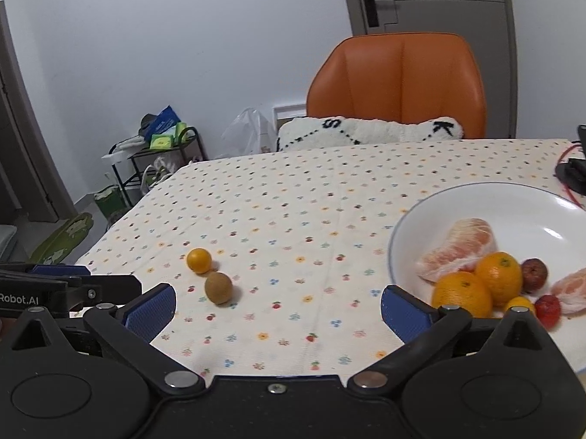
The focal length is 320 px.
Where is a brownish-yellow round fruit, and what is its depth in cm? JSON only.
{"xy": [218, 286], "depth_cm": 25.9}
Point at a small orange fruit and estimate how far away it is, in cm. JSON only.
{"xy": [199, 258], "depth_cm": 29.9}
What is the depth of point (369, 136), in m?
0.704
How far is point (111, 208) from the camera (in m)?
2.017
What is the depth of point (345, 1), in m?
1.328
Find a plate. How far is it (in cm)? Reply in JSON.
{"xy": [532, 221], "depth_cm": 22.6}
